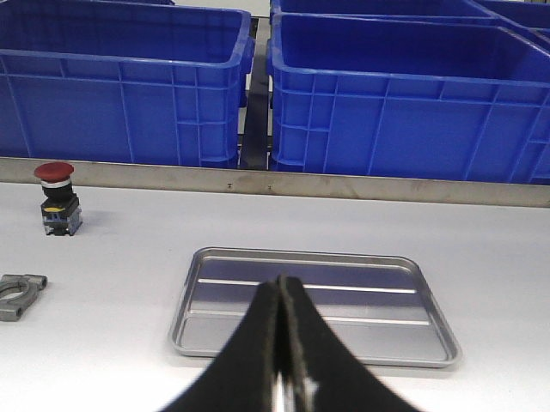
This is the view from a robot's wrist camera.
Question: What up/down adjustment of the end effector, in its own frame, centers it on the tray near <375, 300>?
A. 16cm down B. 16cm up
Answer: A

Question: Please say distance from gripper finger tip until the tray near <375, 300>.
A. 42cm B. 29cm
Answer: B

